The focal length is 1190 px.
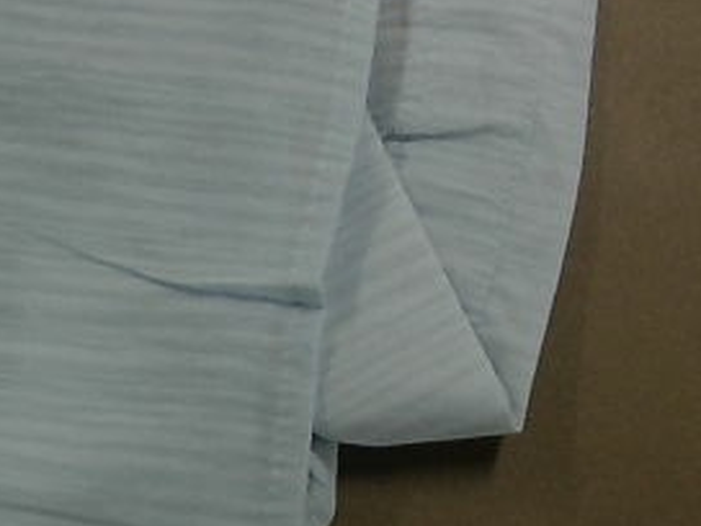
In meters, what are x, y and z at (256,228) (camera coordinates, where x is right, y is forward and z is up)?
(-0.021, 0.268, 0.008)

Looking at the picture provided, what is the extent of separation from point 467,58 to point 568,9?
0.082 ft

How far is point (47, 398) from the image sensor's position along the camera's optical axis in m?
0.258

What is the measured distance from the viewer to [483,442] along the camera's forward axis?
262 mm

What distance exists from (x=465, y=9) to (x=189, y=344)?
0.100 m

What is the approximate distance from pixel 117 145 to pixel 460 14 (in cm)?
8.4

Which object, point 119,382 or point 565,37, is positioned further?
point 565,37

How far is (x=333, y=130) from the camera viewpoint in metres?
0.274

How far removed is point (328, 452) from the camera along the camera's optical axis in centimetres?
26.0

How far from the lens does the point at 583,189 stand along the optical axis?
0.901 ft

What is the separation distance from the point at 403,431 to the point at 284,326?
3.4 cm

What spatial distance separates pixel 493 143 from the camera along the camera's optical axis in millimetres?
274

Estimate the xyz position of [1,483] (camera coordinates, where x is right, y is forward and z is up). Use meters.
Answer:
(-0.076, 0.253, -0.048)

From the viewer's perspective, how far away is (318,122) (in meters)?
0.274

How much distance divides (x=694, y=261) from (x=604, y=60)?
0.163ft

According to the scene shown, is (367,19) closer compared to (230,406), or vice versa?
(230,406)

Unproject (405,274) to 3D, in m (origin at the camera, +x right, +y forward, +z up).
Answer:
(0.012, 0.268, -0.003)

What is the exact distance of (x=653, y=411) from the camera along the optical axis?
0.264 m

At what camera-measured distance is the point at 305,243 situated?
0.268m

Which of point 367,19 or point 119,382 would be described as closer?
point 119,382

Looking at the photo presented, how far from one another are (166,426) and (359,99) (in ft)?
0.283
